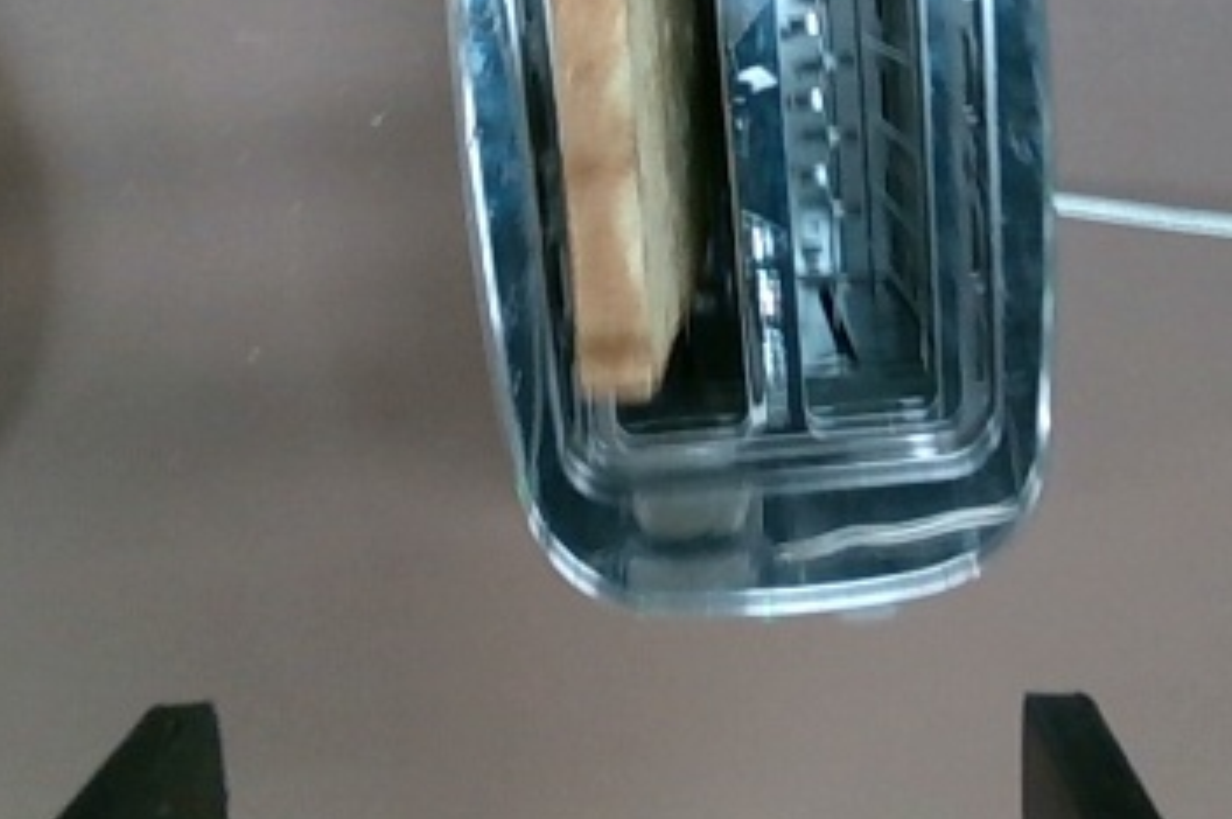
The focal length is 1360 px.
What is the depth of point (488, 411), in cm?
55.5
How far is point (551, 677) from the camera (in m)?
0.581
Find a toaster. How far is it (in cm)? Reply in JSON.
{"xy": [740, 537], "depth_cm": 37.5}
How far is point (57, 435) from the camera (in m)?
0.555
